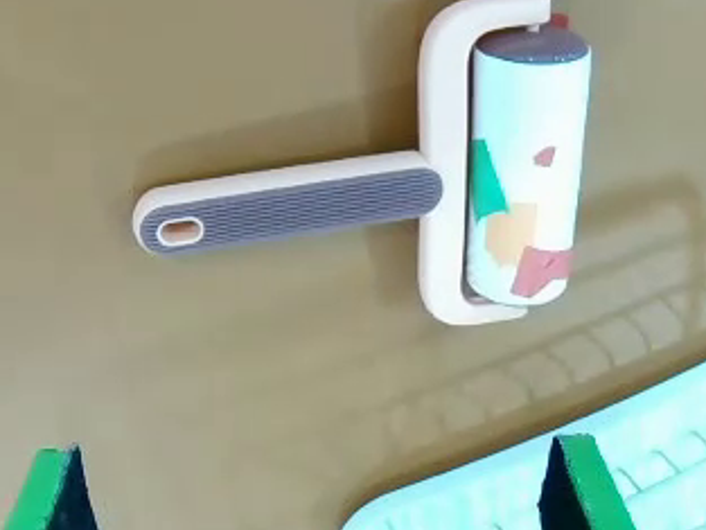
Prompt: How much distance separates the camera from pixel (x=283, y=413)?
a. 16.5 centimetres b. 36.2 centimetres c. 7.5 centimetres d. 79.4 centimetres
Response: b.

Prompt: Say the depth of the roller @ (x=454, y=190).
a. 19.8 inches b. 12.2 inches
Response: b.

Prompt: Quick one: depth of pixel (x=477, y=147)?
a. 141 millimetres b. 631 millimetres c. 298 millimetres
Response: c.

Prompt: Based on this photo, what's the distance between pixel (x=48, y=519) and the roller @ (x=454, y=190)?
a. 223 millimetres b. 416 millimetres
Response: a.

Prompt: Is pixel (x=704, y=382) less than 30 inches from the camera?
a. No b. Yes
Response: b.

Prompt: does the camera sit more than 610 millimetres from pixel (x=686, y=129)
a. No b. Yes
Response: a.

